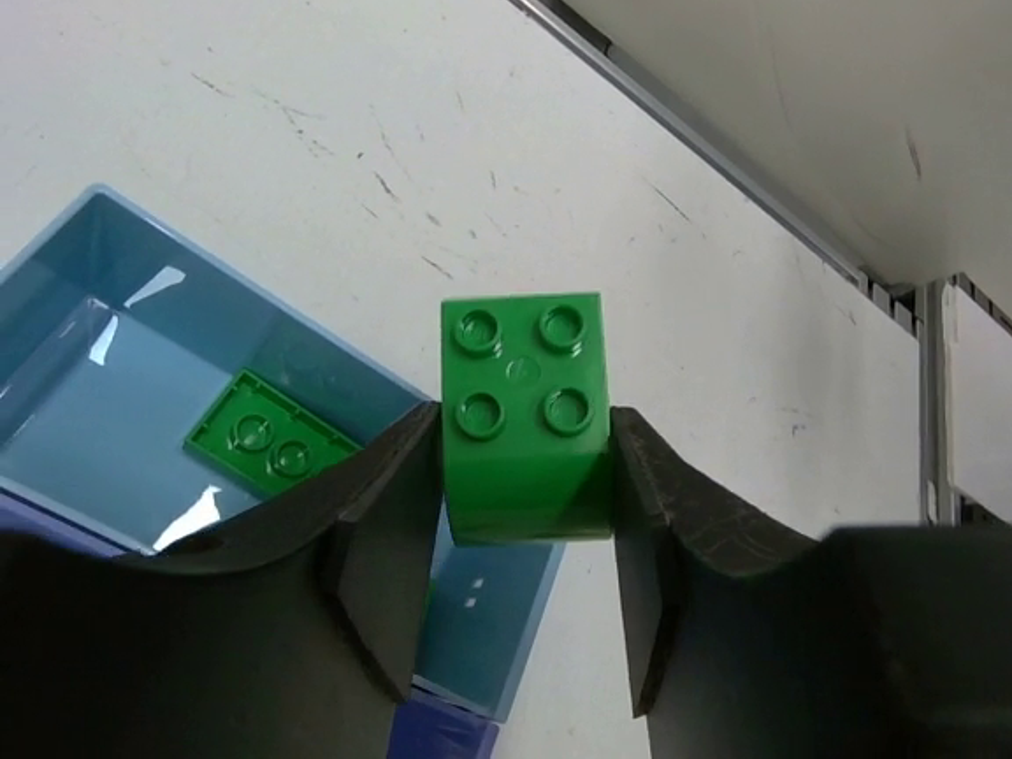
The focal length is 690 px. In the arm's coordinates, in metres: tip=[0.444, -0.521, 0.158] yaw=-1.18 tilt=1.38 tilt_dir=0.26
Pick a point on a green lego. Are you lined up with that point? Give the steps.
Green lego: pixel (524, 394)
Going straight down, the gripper lands at: (524, 421)
Error right in the image ≈ -0.010 m
Error up in the image ≈ -0.001 m
Image right, in the arm's axes = (cos(yaw), sin(yaw)) = (cos(-1.18), sin(-1.18)) = (0.381, -0.925)
Image up, in the arm's axes = (-sin(yaw), cos(yaw)) = (0.925, 0.381)
Move = error right · image right + error up · image up = -0.010 · (0.381, -0.925) + (-0.001) · (0.925, 0.381) = (-0.005, 0.009) m
Goal = tip + move = (0.444, -0.521) + (-0.005, 0.009) = (0.439, -0.512) m
Distance to move = √((-0.005)² + 0.009²) = 0.010 m
Lined up (within 0.02 m)? 0.010 < 0.02, so yes
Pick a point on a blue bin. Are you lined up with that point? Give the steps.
Blue bin: pixel (127, 327)
Going straight down, the gripper lands at: (524, 421)
Error right in the image ≈ -0.080 m
Error up in the image ≈ 0.056 m
Image right, in the arm's axes = (cos(yaw), sin(yaw)) = (cos(-1.18), sin(-1.18)) = (0.381, -0.925)
Image up, in the arm's axes = (-sin(yaw), cos(yaw)) = (0.925, 0.381)
Move = error right · image right + error up · image up = -0.080 · (0.381, -0.925) + 0.056 · (0.925, 0.381) = (0.021, 0.095) m
Goal = tip + move = (0.444, -0.521) + (0.021, 0.095) = (0.465, -0.426) m
Distance to move = √(0.021² + 0.095²) = 0.097 m
Lined up (within 0.02 m)? 0.097 ≥ 0.02, so no
